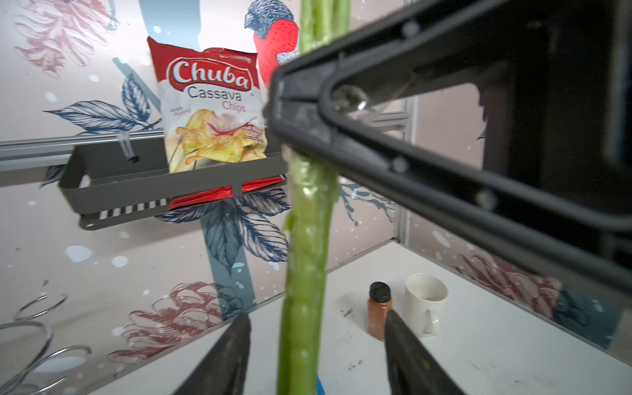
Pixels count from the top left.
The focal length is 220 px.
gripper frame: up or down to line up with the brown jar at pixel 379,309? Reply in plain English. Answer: In the gripper's frame, the vertical direction toward the brown jar at pixel 379,309 is down.
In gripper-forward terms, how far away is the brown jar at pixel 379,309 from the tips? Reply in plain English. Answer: The forward offset of the brown jar at pixel 379,309 from the gripper's fingertips along the tool axis is 23.7 cm.
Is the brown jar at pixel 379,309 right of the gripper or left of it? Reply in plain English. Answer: For alignment with the brown jar at pixel 379,309, the direction of travel is right.
